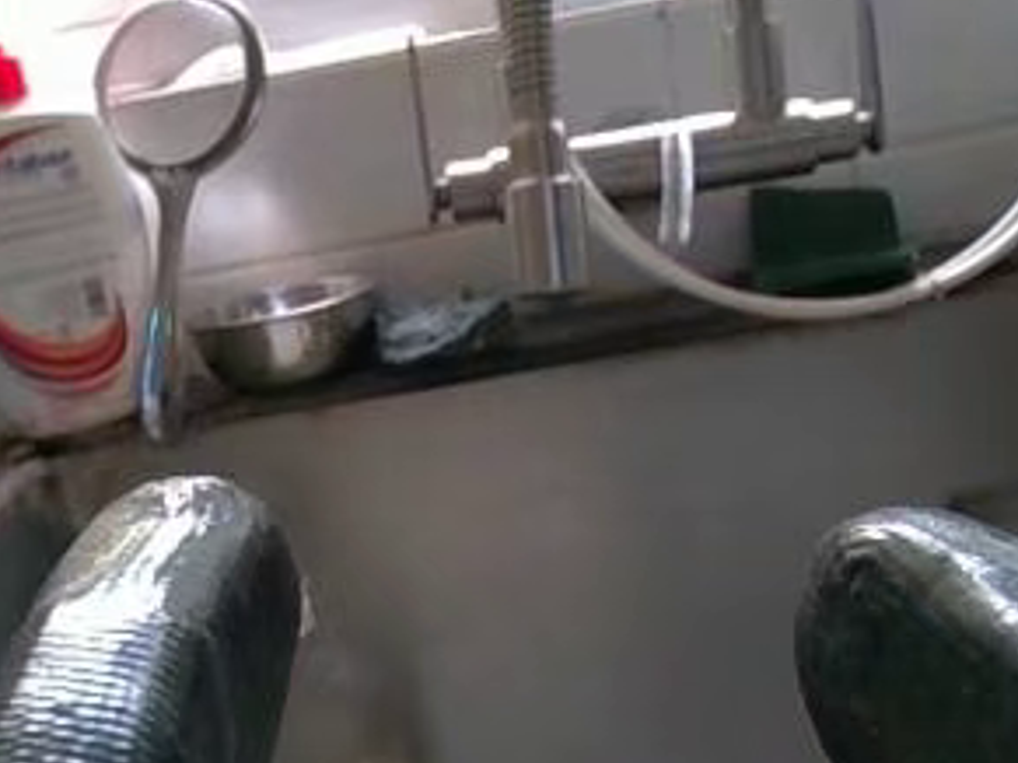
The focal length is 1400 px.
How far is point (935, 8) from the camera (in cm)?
61.1
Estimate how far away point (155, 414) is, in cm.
59.7
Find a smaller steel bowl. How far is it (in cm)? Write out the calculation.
Pixel: (274, 337)
Edges: (204, 352), (372, 319)
Apparent size = √((372 − 204)² + (352 − 319)²) = 171 px
Real size ≈ 7.4 cm
Distance = focal length × real size / apparent size = 1400 × 7.4 / 171 = 60.6 cm
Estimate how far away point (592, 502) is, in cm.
61.4
